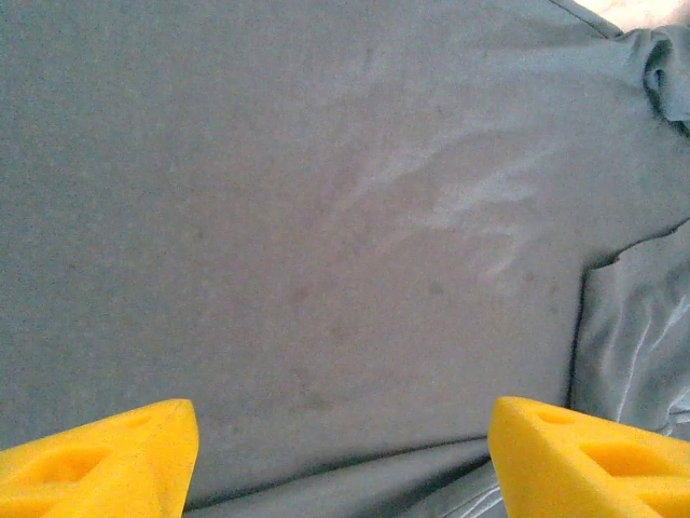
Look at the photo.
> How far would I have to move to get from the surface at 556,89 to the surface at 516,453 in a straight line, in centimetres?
approximately 24.5 cm
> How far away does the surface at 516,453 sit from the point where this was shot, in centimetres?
approximately 8.1 cm
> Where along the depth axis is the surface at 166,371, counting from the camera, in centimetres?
approximately 17.6 cm
